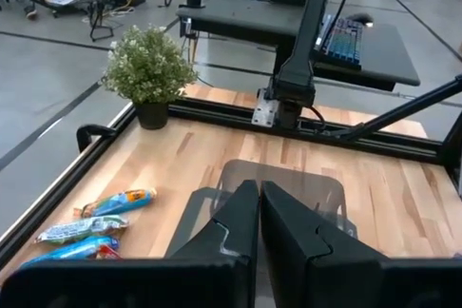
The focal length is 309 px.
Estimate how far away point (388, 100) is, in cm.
242.6
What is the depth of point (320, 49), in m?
0.90
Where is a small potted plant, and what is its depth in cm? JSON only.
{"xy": [150, 65], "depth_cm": 58.3}
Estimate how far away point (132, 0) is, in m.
3.81
